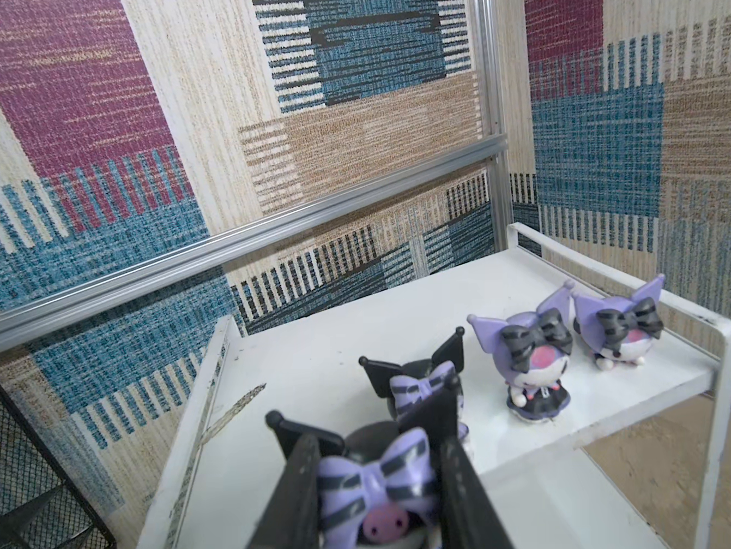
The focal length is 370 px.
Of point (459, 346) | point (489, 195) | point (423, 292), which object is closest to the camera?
point (459, 346)

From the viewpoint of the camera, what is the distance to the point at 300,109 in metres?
0.523

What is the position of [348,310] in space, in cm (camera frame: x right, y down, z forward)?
(-1.5, 2.9, 33.7)

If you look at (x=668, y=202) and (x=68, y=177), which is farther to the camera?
(x=668, y=202)

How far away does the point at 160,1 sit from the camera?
411 mm

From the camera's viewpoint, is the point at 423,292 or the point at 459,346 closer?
the point at 459,346

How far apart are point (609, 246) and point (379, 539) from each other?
0.719 m

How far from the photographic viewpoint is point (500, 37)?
0.636 m

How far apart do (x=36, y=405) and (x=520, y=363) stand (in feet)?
1.795

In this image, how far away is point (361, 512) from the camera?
0.077 m

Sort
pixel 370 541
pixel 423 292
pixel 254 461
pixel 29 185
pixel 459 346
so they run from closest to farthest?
pixel 370 541 < pixel 459 346 < pixel 254 461 < pixel 423 292 < pixel 29 185

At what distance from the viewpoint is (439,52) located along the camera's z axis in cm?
62.1

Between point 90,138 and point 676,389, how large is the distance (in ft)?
1.813

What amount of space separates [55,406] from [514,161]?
801 mm

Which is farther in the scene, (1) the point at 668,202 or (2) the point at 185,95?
(1) the point at 668,202

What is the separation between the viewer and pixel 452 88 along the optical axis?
0.657 m

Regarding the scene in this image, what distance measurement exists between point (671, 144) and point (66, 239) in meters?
0.785

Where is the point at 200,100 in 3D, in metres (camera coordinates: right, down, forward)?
(-0.202, -0.203, 0.459)

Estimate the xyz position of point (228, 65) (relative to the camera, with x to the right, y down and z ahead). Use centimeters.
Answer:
(-17.1, -24.7, 46.2)

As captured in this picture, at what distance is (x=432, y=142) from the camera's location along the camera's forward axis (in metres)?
0.662

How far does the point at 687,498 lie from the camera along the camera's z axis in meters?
0.434

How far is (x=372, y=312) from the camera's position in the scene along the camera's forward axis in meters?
0.324

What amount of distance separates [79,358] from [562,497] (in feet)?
1.774
